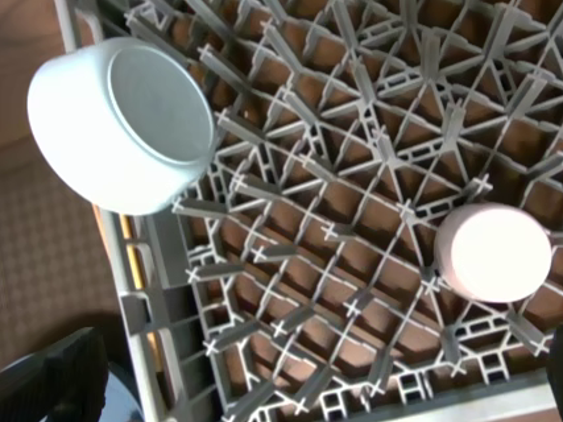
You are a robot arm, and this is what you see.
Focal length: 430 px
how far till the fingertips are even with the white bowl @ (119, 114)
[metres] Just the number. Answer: 0.169
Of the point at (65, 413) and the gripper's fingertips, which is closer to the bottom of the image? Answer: the point at (65, 413)
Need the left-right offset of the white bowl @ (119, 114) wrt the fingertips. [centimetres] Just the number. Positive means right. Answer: -12.1
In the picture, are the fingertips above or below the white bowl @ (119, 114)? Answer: below
